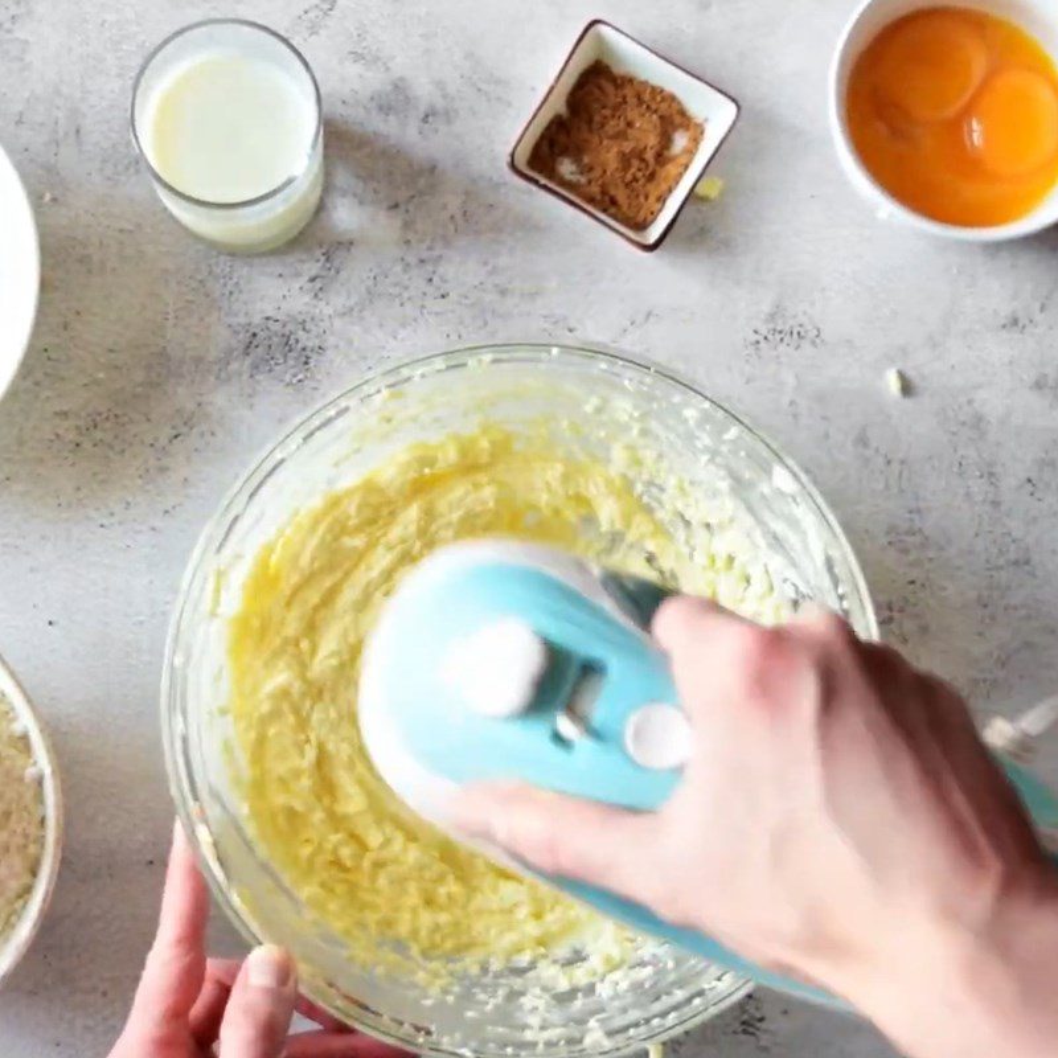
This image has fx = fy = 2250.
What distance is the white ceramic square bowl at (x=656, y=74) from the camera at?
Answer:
88.8 centimetres
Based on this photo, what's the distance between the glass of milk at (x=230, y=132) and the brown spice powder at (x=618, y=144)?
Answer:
15.3 centimetres
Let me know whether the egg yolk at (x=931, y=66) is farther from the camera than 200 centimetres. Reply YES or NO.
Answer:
NO
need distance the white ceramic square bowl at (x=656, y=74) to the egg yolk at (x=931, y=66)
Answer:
10.8 centimetres
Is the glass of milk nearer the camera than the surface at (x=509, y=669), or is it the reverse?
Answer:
the surface at (x=509, y=669)
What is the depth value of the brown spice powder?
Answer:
88.9 centimetres
